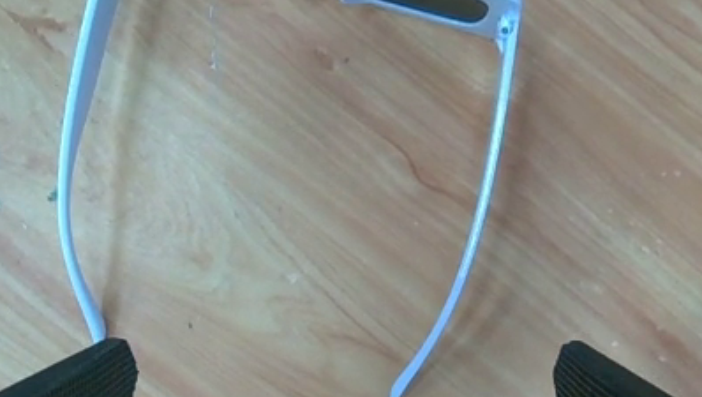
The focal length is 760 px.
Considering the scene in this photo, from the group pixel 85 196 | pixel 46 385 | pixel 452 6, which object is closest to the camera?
pixel 46 385

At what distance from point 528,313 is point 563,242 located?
3.0 cm

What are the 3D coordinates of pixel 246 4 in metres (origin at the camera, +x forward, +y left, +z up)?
(0.301, 0.040, 0.074)

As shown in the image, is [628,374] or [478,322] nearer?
[628,374]

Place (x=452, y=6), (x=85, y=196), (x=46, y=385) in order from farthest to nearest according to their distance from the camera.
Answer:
(x=85, y=196) > (x=452, y=6) > (x=46, y=385)

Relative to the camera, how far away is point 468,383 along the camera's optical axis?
287 millimetres

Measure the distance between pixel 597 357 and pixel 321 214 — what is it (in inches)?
6.79

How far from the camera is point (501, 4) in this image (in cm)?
25.7

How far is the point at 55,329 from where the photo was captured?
0.971 feet

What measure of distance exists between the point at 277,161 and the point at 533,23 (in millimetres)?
112

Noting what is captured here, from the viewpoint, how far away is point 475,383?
287 mm

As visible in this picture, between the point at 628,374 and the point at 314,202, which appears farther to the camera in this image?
the point at 314,202

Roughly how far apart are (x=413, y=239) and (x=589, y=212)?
69mm

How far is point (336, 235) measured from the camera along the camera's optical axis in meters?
0.294

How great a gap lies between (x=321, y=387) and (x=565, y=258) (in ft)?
0.348

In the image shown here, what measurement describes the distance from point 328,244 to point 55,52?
0.130 metres

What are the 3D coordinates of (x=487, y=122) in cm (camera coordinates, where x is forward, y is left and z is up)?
(29.4, -5.3, 2.9)

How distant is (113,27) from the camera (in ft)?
0.994

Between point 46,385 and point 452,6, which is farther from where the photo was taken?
point 452,6

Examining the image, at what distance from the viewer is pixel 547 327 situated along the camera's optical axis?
288mm

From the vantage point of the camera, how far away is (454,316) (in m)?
0.290

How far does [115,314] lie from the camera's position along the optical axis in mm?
295

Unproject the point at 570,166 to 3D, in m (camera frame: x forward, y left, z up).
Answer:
(0.291, -0.085, 0.012)
